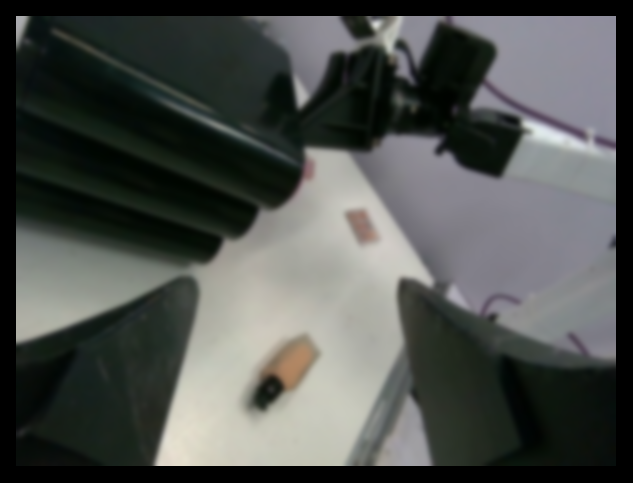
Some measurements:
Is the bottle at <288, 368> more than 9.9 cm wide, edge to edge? no
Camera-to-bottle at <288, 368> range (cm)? 39.1 cm from the camera.
